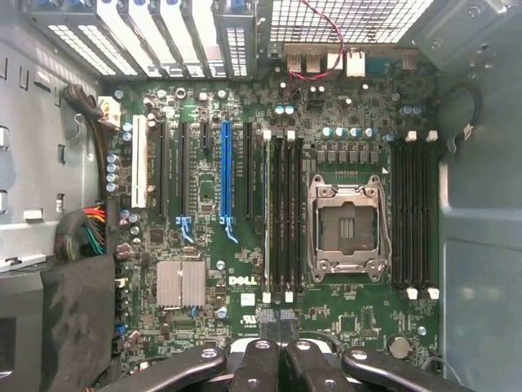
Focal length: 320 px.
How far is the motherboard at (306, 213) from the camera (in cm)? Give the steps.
Physical size ≈ 30.3 cm
Endpoints: (121, 215), (436, 212)
Size in pixels = √((436 − 121)² + (215 − 212)²) = 315 px
Depth = focal length × physical size / size in pixels = 320 × 30.3 / 315 = 30.8 cm
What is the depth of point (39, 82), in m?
0.223
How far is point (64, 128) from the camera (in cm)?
25.4
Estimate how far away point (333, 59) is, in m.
0.287
